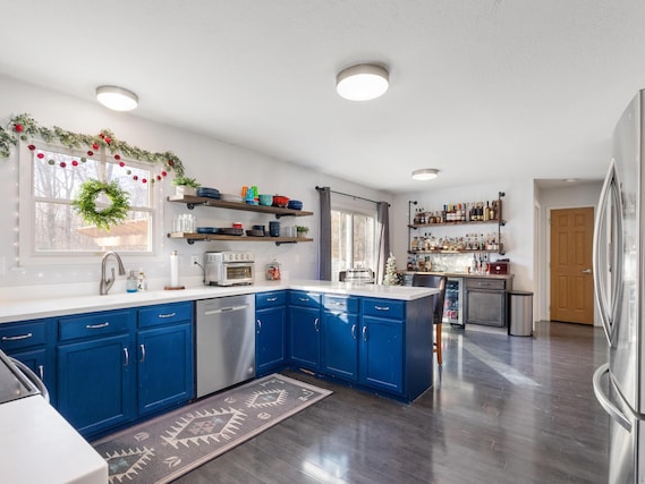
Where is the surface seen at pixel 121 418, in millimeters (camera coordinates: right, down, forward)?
(-1395, 1228, 2429)

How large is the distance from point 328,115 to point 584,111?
86.3 inches

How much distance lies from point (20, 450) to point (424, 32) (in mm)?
2411

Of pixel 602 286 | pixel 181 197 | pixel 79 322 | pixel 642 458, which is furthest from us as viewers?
pixel 181 197

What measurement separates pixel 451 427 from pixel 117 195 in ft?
10.3

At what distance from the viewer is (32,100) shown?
257cm

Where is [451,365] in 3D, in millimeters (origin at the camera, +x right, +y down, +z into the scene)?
(1422, 1367, 4042)

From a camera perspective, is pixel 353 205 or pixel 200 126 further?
pixel 353 205

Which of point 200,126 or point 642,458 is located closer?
point 642,458

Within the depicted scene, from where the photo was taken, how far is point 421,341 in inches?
127

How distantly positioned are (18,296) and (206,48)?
2182 mm

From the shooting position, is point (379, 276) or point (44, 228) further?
point (379, 276)

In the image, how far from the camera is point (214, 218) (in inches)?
152

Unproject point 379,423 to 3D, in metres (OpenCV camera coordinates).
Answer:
(0.42, 1.34, 2.68)

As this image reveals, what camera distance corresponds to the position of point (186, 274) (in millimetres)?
3566

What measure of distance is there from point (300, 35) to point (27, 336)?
2364 mm

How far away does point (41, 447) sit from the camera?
67 cm

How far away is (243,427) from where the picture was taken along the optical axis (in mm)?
2532

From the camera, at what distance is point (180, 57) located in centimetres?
227

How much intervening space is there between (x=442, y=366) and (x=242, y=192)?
294cm

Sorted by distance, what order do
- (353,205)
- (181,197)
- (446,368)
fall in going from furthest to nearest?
(353,205) > (446,368) > (181,197)

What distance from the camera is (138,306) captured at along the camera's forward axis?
2.54m

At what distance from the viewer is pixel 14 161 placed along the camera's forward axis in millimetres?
2491
